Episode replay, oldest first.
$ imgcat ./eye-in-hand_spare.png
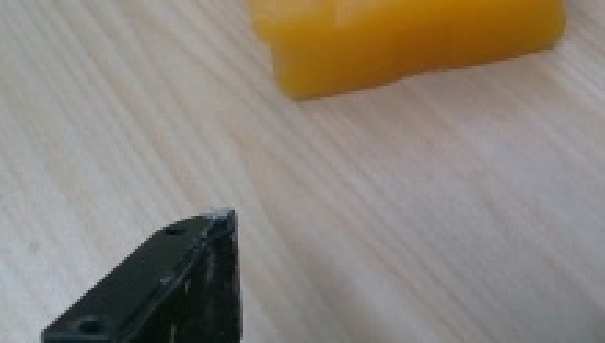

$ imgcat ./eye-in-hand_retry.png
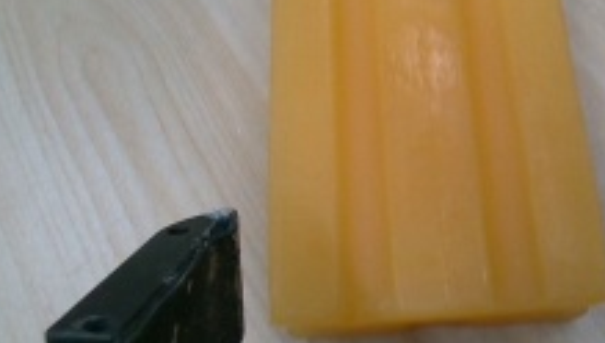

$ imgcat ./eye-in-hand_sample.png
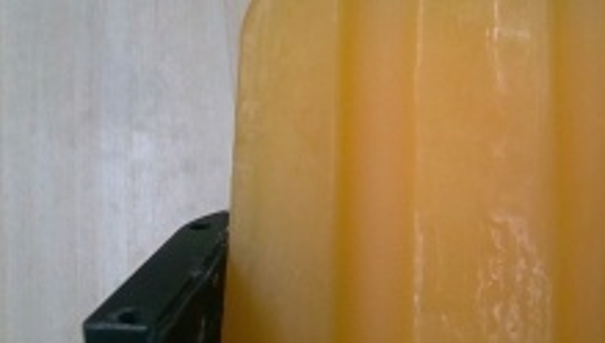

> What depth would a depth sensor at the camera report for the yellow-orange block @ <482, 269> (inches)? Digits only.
2.9
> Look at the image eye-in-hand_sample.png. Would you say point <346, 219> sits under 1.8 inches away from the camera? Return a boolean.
False
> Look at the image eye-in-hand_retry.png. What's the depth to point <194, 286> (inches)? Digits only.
3.2
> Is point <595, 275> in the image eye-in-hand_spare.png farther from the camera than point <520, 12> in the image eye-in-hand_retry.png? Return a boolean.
False
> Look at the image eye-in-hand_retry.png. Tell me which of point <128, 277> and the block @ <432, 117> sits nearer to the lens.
point <128, 277>
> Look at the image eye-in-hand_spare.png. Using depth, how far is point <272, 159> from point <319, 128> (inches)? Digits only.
0.5
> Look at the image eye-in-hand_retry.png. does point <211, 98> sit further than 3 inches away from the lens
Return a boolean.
True
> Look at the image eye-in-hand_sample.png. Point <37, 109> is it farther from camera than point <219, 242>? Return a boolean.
True
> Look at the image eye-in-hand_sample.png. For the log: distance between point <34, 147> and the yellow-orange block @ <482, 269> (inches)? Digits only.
7.9
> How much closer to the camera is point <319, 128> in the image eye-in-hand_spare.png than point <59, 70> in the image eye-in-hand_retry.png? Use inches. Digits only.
1.7
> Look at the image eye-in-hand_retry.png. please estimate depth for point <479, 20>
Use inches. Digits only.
5.5
